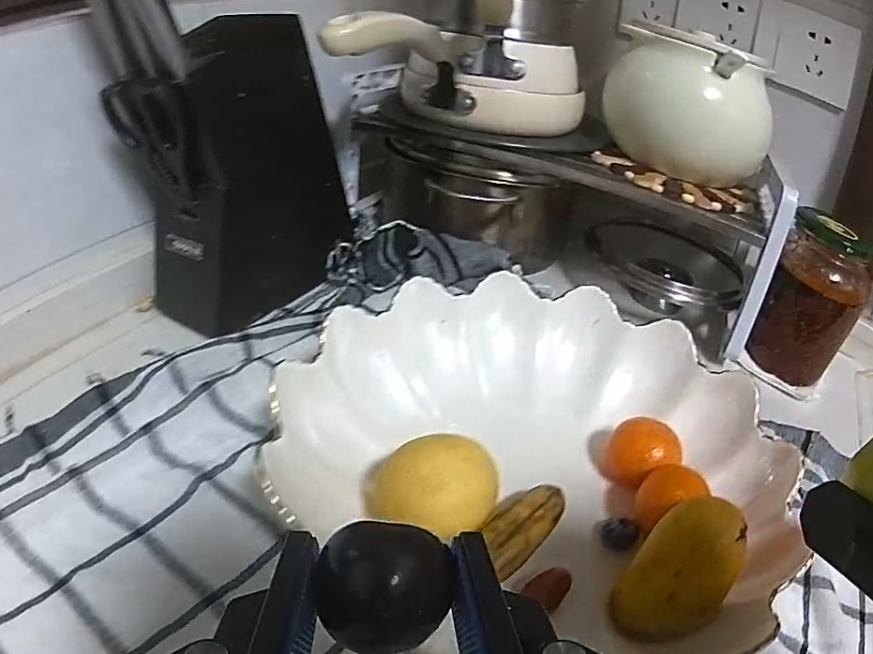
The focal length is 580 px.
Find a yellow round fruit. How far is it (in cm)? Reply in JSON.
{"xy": [434, 483], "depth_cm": 25.5}
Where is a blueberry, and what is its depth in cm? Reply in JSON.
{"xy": [619, 533], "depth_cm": 27.9}
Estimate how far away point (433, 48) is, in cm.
38.2
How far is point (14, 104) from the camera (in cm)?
29.9
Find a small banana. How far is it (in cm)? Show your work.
Location: (521, 515)
Edges: (495, 505), (541, 545)
Span in the image = √((541 − 495)² + (545 − 505)²) = 61 px
Real span ≈ 3.0 cm
Depth = focal length × real span ÷ span in the image = 580 × 3.0 ÷ 61 = 28.5 cm
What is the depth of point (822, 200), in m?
0.44
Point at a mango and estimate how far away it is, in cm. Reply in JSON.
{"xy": [680, 567], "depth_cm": 22.4}
